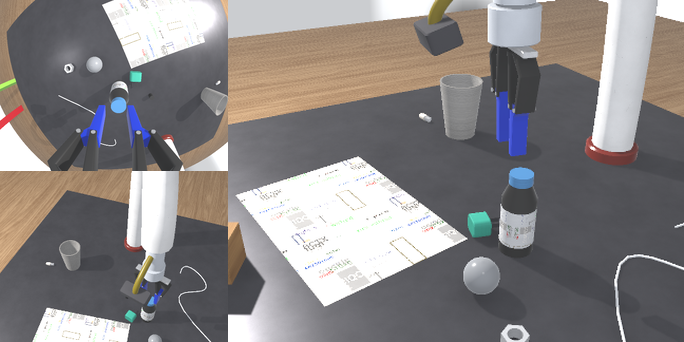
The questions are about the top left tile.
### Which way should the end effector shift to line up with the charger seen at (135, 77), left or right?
Right.

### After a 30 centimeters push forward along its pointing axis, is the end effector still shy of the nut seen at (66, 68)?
No.

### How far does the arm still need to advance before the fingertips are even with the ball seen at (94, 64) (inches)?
4.4 inches.

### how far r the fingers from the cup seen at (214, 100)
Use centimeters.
33.2 centimeters.

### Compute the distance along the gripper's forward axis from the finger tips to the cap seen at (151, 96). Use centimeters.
13.0 centimeters.

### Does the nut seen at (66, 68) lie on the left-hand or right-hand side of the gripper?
Left.

